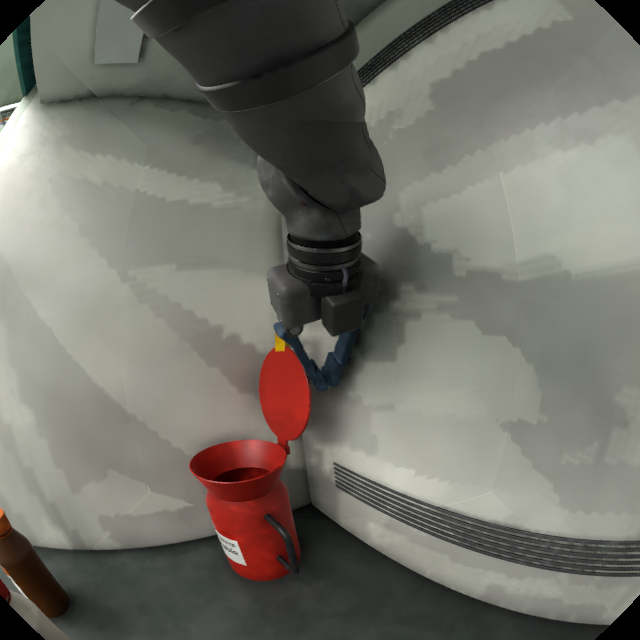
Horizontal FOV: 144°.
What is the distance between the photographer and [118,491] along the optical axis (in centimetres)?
24.6

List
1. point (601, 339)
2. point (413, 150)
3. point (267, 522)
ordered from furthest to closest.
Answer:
point (267, 522) → point (413, 150) → point (601, 339)

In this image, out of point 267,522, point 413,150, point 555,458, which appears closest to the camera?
point 555,458

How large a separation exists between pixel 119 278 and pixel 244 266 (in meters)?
0.216

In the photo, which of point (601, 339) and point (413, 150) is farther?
point (413, 150)

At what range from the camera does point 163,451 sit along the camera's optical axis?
307 millimetres

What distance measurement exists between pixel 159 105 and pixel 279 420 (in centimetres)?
67.3

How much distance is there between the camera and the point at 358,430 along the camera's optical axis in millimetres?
316

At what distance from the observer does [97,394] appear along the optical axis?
26.2 cm

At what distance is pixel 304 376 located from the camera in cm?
31.0

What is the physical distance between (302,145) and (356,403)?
0.967ft

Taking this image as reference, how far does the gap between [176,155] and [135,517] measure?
0.649 m

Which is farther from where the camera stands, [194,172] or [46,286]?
[194,172]

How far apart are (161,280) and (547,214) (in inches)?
18.54

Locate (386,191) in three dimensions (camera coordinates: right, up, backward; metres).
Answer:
(0.075, 0.146, -0.256)

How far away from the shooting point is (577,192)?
0.098 m

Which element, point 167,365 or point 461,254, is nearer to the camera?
point 461,254

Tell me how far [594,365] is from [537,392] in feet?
0.171

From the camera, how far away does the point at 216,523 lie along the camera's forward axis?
0.240m

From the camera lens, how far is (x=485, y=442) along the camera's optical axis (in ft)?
0.570

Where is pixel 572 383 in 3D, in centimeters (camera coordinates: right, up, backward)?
(18.4, -4.6, -11.5)

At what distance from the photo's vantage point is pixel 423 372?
0.767 ft

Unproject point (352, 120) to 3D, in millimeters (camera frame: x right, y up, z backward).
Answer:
(16, 98, -98)
